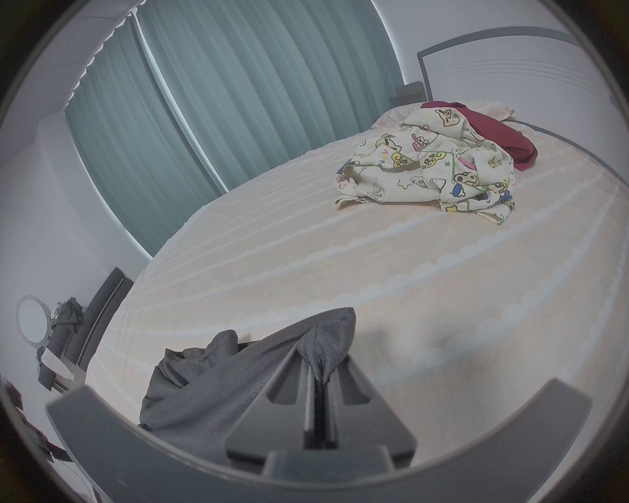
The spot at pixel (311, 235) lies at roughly 276 mm from the camera.
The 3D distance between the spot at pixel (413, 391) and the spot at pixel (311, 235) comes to 237 mm.
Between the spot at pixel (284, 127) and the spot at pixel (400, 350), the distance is 1504 mm.
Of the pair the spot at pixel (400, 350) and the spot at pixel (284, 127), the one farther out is the spot at pixel (284, 127).
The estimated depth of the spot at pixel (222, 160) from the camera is 1240 mm.
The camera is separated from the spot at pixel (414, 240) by 185 mm.
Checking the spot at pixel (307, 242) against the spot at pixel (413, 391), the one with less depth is the spot at pixel (413, 391).
